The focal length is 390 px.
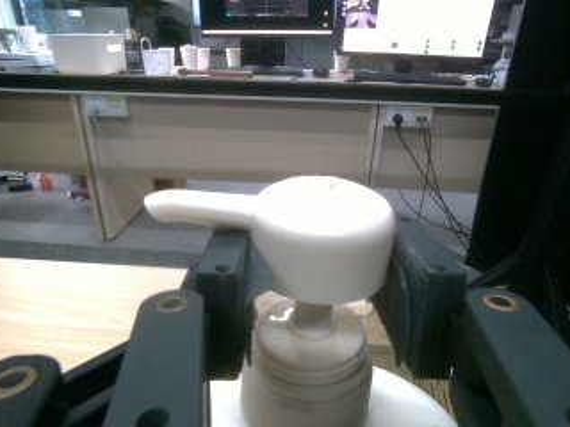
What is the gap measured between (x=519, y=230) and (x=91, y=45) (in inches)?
65.78

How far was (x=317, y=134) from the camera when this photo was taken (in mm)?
1587

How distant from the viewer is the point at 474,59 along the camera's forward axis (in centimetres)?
167.0

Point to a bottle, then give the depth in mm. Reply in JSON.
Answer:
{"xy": [307, 374], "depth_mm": 88}

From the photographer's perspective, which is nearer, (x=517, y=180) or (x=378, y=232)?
(x=378, y=232)

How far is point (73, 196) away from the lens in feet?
7.452

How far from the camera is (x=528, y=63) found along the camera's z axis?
103.2 centimetres

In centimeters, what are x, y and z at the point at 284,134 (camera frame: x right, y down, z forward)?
(-0.4, -32.6, 159.2)

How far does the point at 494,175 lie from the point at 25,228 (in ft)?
6.920

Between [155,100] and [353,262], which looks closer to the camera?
[353,262]

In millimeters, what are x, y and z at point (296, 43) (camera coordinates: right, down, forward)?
(58, -859, 1949)

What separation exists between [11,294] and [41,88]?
0.856 metres

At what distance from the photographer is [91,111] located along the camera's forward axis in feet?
5.142

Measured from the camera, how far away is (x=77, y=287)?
46.2 cm

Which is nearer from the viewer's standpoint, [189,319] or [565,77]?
[189,319]

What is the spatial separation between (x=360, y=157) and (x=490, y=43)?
0.733 meters

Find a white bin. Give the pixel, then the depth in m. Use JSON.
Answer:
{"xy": [88, 52], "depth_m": 1.490}

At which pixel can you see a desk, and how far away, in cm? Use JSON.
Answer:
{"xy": [214, 114], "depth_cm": 156.8}

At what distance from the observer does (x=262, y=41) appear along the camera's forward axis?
6.373ft

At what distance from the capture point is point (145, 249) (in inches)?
70.80
